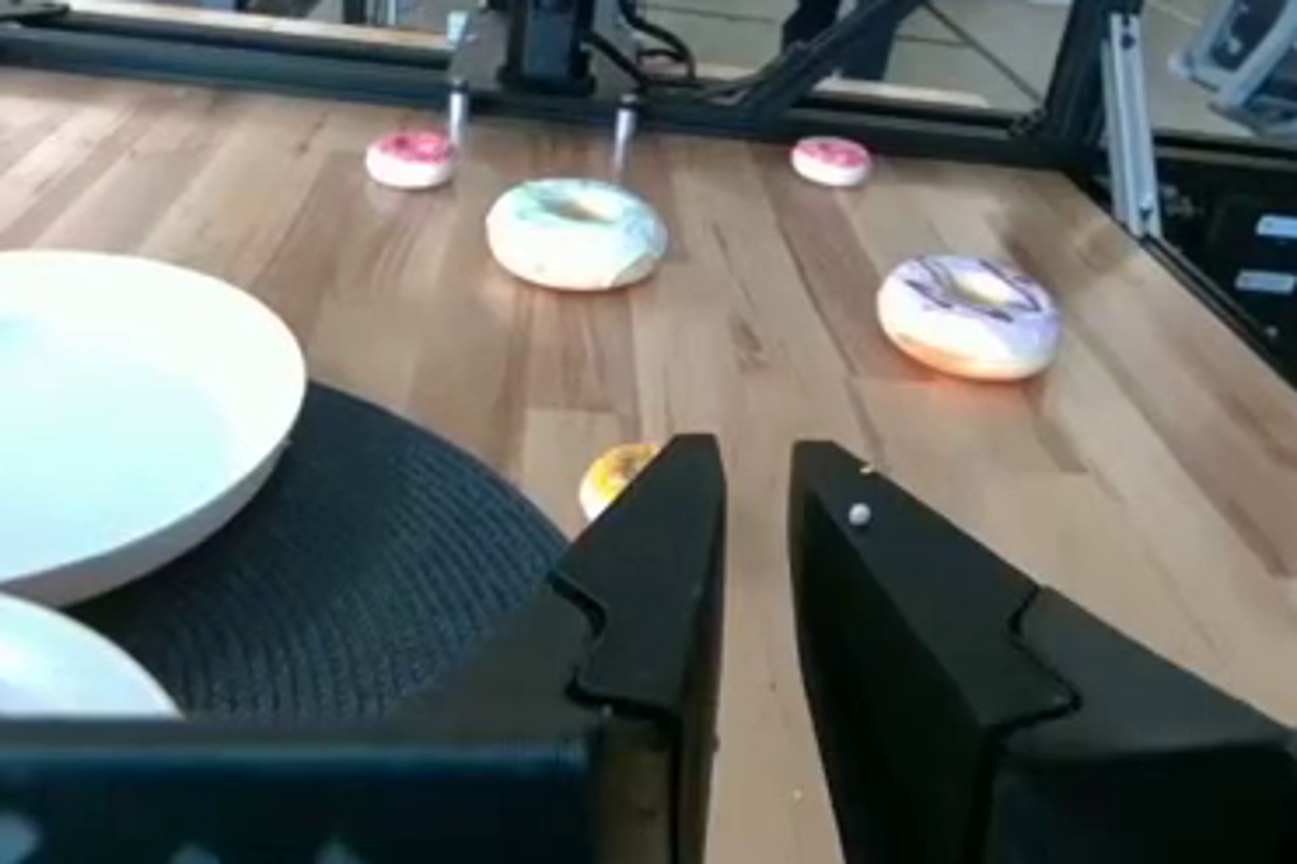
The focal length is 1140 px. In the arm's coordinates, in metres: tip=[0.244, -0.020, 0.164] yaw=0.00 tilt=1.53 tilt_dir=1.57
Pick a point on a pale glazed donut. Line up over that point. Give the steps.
Pale glazed donut: pixel (970, 320)
Spot straight below the gripper: below the image
Gap right in the image ~ 0.133 m
Gap up in the image ~ 0.359 m
Image right, in the arm's axes = (cos(yaw), sin(yaw)) = (cos(0.00), sin(0.00)) = (1.000, 0.000)
Image up, in the arm's axes = (-sin(yaw), cos(yaw)) = (0.000, 1.000)
Move = gap right * image right + gap up * image up = 0.133 * (1.000, 0.000) + 0.359 * (0.000, 1.000) = (0.133, 0.359) m
Goal = tip + move = (0.244, -0.020) + (0.133, 0.359) = (0.377, 0.339) m
Length of the move = sqrt(0.133**2 + 0.359**2) = 0.383 m
Lined up before the move (within 0.02 m)? 0.383 >= 0.02, so no
